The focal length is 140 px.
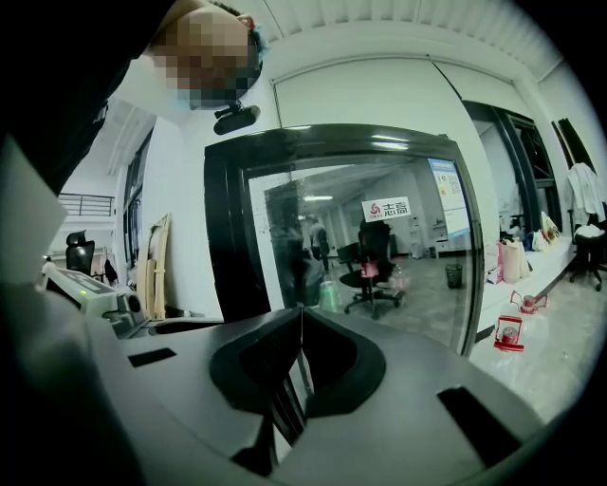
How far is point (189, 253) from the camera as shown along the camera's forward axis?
1.127 meters

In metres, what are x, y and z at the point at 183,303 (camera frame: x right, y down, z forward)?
(-1.305, 0.681, 1.205)

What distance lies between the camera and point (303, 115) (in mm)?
967

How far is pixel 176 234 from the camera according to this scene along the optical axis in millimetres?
1179

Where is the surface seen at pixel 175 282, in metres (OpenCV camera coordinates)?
(-1.402, 0.460, 1.224)

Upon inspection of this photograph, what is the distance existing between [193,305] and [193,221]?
0.834 meters

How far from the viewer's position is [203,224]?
3.483 ft

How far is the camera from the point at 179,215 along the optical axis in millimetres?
1162

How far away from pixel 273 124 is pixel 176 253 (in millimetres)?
1519

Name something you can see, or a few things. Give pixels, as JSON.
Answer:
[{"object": "glass pane", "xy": [369, 236]}]

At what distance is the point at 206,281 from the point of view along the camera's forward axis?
107.6 centimetres

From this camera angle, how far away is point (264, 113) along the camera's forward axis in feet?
2.903

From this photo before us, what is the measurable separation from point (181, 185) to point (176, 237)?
54.2cm

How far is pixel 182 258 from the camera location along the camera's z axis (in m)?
1.162
